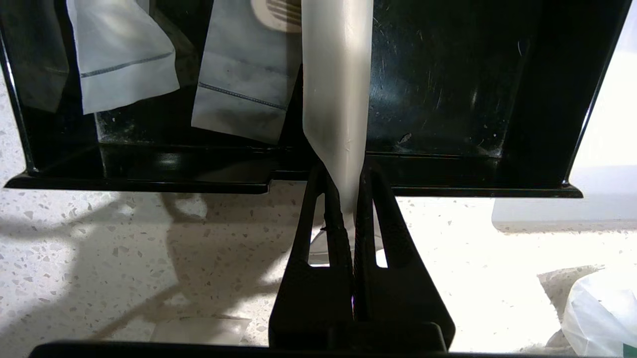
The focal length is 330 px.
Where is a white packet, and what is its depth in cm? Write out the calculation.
Pixel: (125, 48)
Edge pixels: (77, 56), (170, 42)
Span in pixels = √((170 - 77)² + (56 - 42)²) = 94 px
Real span ≈ 3.8 cm
Distance from the camera = focal length × real span / span in pixels = 330 × 3.8 / 94 = 13.3 cm
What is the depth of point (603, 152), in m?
0.195
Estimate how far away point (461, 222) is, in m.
0.200
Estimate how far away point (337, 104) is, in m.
0.109
